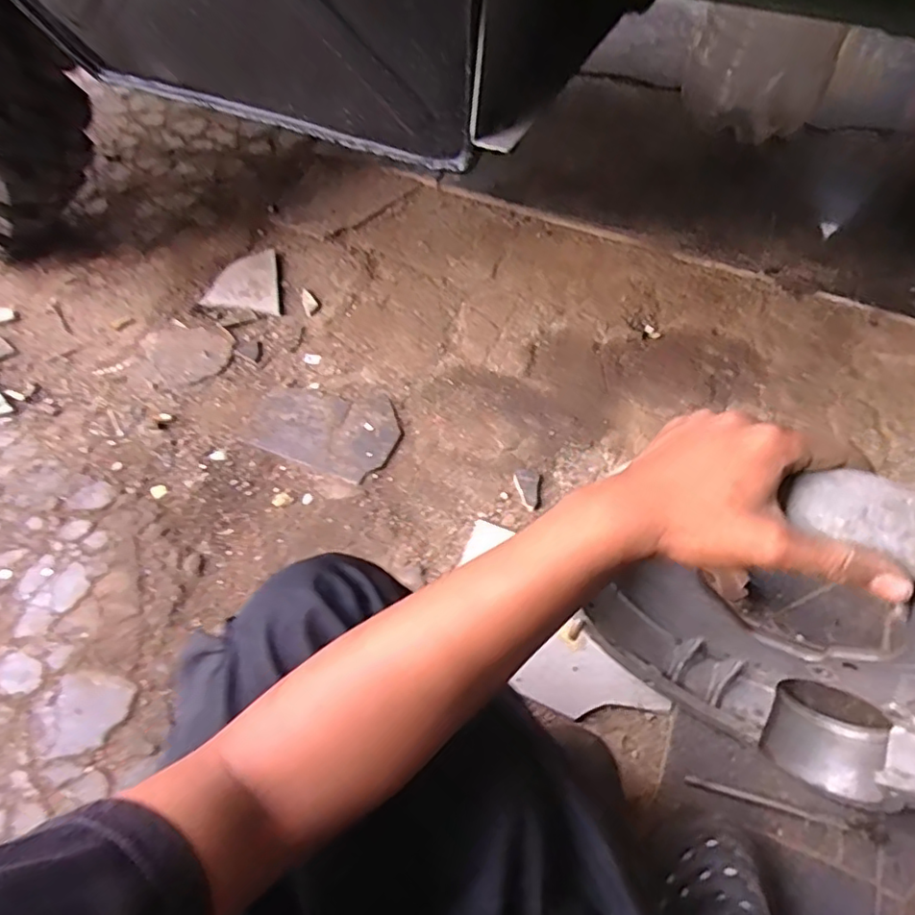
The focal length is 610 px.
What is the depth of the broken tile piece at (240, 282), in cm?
97.5
